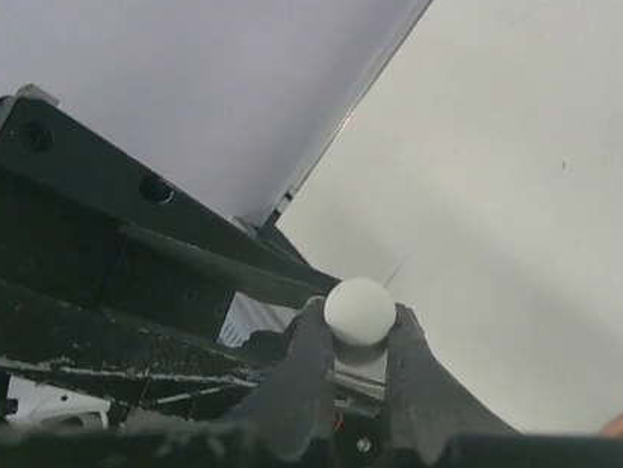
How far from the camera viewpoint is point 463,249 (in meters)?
0.62

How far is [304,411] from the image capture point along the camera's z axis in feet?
0.27

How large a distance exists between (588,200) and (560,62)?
0.16m

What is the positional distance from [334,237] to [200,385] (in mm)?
578

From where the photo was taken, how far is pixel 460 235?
0.63m

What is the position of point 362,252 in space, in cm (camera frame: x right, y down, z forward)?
(6.2, 2.2, 71.2)

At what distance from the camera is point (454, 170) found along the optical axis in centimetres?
65.6

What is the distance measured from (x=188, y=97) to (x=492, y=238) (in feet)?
1.34

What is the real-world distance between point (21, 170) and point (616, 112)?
21.46 inches

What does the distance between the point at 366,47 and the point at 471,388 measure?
19.80 inches

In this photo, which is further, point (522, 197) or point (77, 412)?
point (522, 197)

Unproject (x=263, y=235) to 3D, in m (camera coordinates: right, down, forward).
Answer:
(-0.065, 0.002, 0.843)

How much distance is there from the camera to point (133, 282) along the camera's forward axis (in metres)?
0.20

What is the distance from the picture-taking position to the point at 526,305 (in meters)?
0.56

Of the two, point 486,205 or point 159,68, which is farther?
point 159,68

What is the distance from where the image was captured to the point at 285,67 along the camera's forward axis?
0.79 m

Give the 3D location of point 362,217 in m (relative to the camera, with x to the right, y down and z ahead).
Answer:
(0.064, -0.020, 0.728)

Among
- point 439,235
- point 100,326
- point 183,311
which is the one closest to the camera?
point 100,326

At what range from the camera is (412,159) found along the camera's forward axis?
701 mm

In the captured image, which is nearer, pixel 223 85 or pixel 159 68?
pixel 159 68

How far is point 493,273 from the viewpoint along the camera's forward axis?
0.59m

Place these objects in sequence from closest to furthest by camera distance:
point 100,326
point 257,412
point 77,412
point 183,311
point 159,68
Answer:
1. point 257,412
2. point 100,326
3. point 183,311
4. point 77,412
5. point 159,68

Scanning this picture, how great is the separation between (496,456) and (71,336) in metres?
0.15
